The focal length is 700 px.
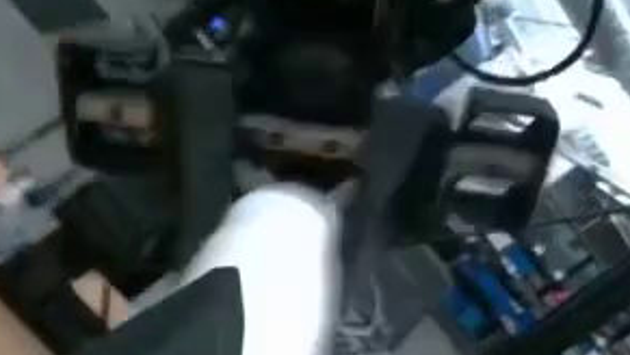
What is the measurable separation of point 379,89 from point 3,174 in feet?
2.173

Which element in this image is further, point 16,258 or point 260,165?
point 16,258

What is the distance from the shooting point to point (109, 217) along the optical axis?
0.666 m

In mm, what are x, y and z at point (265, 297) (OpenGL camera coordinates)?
(-11, -28, -167)

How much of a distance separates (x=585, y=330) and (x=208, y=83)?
22.74 inches

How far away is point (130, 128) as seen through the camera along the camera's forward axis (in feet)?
0.892

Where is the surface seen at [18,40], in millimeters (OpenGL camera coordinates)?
(-1488, 697, -3656)

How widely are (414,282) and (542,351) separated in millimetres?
1426

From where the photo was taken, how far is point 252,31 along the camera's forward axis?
26.1 centimetres

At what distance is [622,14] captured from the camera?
183.11 inches

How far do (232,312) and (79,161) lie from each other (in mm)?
197

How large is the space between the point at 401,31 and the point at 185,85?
8.4 centimetres

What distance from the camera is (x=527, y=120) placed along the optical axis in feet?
0.830

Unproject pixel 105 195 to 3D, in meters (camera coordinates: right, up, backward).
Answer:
(-0.192, -0.017, -0.668)

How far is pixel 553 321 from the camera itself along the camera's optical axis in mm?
699

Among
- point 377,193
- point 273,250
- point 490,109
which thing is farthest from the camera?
point 490,109

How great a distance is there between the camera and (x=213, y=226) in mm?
214

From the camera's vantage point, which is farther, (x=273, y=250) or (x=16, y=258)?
(x=16, y=258)

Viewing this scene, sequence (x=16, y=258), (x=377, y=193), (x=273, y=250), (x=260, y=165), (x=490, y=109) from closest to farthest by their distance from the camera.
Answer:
(x=273, y=250)
(x=377, y=193)
(x=490, y=109)
(x=260, y=165)
(x=16, y=258)

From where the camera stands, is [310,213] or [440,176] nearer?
[310,213]

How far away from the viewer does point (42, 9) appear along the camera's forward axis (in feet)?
13.263

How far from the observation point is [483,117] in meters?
0.253

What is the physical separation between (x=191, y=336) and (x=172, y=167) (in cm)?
17.8
